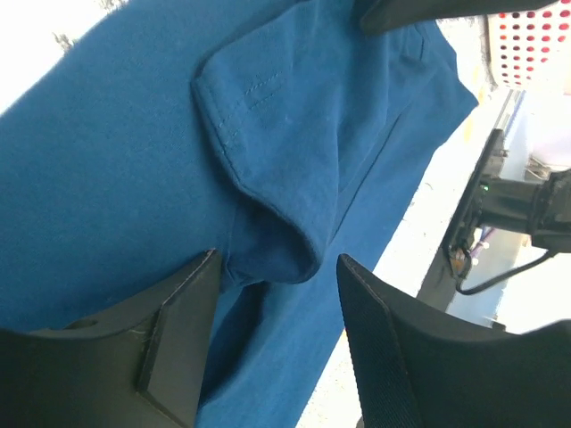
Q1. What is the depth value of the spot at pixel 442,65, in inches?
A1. 10.2 in

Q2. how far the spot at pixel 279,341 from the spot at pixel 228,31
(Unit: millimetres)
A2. 151 mm

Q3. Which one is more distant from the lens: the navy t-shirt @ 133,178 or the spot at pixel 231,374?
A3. the spot at pixel 231,374

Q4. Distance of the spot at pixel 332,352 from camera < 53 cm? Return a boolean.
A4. true

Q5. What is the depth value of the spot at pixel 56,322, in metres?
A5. 0.104 m

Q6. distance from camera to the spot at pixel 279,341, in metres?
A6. 0.191 m

